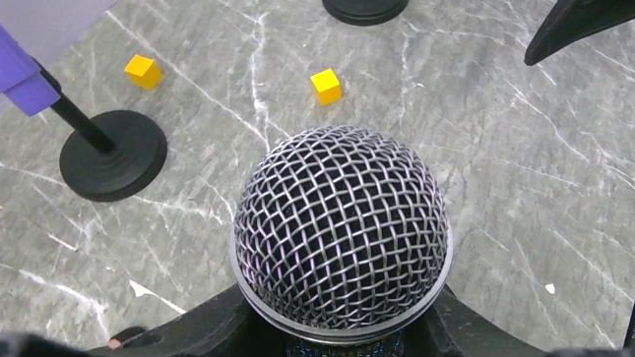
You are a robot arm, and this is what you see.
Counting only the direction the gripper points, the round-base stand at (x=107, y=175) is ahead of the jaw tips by 22.3 cm.
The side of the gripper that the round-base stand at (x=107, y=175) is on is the left.
